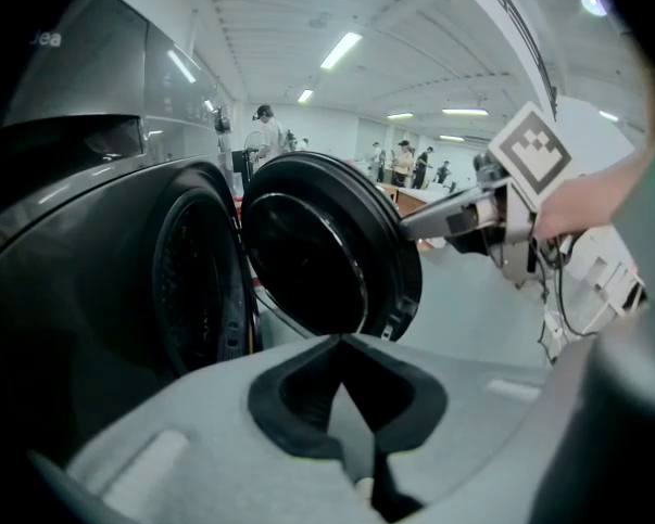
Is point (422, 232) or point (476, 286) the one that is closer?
point (422, 232)

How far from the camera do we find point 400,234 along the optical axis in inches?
7.48

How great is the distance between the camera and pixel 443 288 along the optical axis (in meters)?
0.96

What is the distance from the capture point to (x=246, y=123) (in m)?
3.48

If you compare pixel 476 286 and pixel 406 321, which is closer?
pixel 406 321

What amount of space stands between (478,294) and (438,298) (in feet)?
1.33

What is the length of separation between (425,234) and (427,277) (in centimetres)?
108.6

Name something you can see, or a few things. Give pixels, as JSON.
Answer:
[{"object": "door", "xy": [319, 252]}]

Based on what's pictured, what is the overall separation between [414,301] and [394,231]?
0.355 ft

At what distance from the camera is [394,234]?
18.9 centimetres

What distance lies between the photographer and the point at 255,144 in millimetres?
2535

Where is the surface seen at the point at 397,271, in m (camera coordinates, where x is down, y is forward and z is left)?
(0.013, 0.202, -0.090)

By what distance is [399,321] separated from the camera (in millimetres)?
227

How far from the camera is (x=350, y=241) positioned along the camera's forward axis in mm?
200

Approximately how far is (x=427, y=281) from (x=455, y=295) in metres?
0.21

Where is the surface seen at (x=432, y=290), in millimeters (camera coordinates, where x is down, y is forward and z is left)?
(191, 948, -684)

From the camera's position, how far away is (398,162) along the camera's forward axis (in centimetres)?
297.6

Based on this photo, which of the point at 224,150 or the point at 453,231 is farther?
the point at 224,150
